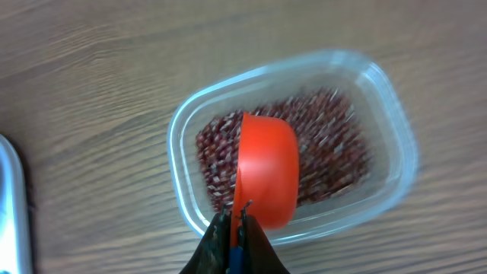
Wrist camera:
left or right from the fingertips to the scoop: right
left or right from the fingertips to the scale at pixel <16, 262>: left
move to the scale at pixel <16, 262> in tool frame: left by 0.207 m; down by 0.129 m; forward by 0.084 m
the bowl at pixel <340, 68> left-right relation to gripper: right
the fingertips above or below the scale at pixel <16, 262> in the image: above
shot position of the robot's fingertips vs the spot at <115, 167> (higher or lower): lower
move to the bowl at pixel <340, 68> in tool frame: right by 0.071 m; up by 0.041 m; forward by 0.111 m
